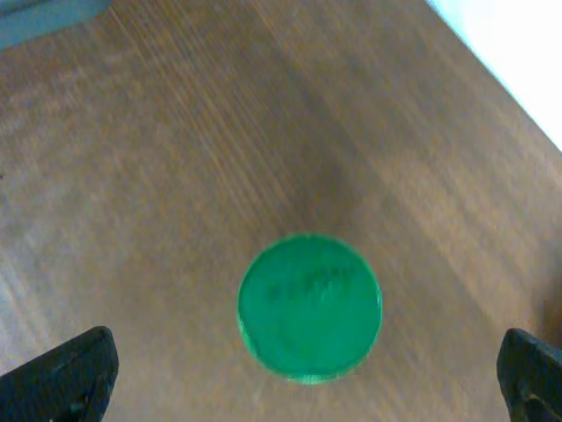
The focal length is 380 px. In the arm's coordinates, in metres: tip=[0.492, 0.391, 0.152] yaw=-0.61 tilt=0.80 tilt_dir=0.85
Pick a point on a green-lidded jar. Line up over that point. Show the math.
Green-lidded jar: pixel (310, 294)
Where the gripper would land: (282, 352)
Gap right in the image ~ 0.012 m
Gap up in the image ~ 0.024 m
Image right, in the arm's axes = (cos(yaw), sin(yaw)) = (cos(-0.61), sin(-0.61)) = (0.820, -0.573)
Image up, in the arm's axes = (-sin(yaw), cos(yaw)) = (0.573, 0.820)
Move = gap right * image right + gap up * image up = 0.012 * (0.820, -0.573) + 0.024 * (0.573, 0.820) = (0.024, 0.013) m
Target = tip + move = (0.492, 0.391) + (0.024, 0.013) = (0.516, 0.404) m
Distance to move = sqrt(0.024**2 + 0.013**2) = 0.027 m
Lined up before the move (within 0.02 m)? 0.027 >= 0.02, so no
